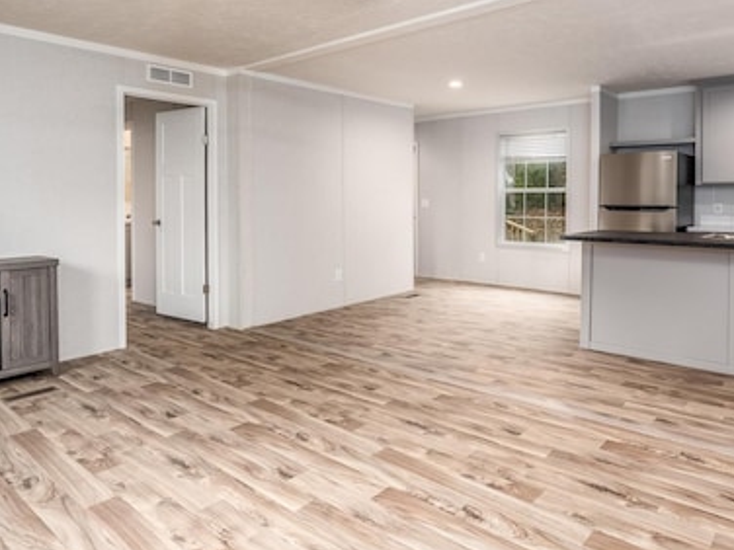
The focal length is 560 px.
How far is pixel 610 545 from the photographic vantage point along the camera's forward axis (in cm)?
201

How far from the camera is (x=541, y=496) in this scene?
236 centimetres

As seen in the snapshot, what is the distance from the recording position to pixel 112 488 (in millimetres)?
2597

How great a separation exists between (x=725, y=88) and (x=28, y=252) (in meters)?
6.44

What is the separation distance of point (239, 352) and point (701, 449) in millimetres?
3480

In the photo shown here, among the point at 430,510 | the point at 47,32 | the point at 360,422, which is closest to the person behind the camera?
the point at 430,510

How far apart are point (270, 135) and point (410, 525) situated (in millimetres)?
4382

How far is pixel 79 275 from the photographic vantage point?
15.6 feet

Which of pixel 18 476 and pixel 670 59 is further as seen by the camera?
pixel 670 59

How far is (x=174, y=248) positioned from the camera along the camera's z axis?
241 inches

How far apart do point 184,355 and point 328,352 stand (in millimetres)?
1166

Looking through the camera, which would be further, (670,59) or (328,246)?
(328,246)

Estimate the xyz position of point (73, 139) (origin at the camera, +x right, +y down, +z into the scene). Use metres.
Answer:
(-2.30, -1.08, 4.65)

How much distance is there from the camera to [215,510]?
2390 mm

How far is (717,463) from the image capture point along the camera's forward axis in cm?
257

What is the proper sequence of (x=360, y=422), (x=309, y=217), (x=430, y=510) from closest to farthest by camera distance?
(x=430, y=510)
(x=360, y=422)
(x=309, y=217)

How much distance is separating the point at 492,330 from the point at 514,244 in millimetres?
2780

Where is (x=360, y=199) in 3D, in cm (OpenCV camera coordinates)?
(-5, -92, 675)

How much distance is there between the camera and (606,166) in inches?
230

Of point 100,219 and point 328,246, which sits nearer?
point 100,219

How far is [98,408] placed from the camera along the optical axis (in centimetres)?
360

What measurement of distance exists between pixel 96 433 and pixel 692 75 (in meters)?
5.81

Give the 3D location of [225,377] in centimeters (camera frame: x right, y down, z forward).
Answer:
(-99, 73, 415)
